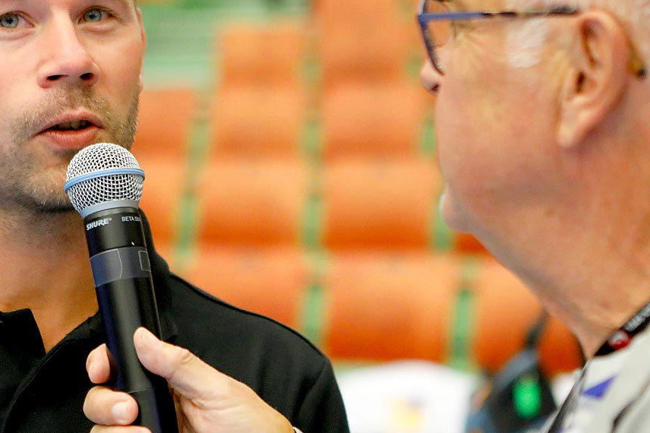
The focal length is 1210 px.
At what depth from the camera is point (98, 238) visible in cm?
135

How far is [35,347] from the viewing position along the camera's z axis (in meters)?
1.52

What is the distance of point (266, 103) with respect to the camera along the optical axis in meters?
5.79

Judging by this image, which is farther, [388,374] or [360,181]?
[360,181]

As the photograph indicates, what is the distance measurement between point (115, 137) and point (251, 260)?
3.22 m

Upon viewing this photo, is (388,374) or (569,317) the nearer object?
(569,317)

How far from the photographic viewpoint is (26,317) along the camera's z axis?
4.97 ft

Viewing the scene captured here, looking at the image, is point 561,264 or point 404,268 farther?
point 404,268

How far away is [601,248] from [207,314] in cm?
62

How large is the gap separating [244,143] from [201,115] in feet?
2.40

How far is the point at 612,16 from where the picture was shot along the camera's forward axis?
111 centimetres

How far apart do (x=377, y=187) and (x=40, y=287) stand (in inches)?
140

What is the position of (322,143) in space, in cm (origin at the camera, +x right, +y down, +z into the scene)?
(-1, -34, 567)

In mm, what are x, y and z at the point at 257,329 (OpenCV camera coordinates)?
(-92, 152, 1627)

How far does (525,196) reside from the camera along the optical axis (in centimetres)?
122

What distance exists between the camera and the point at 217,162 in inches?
218

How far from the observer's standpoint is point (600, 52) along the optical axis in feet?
3.69

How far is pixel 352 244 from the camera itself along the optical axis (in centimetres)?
512

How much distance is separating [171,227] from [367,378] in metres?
1.55

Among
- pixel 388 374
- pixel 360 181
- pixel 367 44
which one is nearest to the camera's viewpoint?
pixel 388 374

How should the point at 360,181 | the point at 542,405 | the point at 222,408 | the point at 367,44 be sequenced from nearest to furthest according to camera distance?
the point at 222,408 < the point at 542,405 < the point at 360,181 < the point at 367,44

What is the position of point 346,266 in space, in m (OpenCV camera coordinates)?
(0.08, 0.19, 4.73)

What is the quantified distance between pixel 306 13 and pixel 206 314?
20.3 feet
